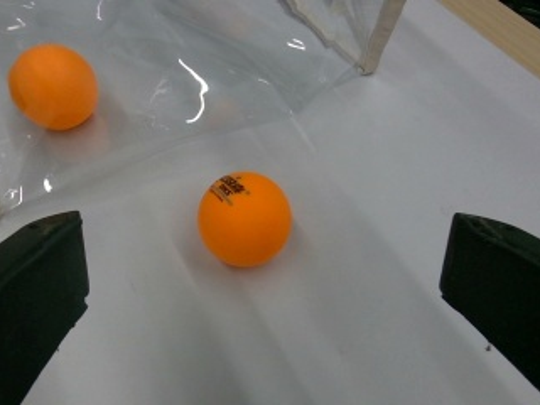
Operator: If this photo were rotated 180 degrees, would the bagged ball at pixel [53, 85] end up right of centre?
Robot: Yes.
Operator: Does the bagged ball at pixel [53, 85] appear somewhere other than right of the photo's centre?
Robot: Yes.
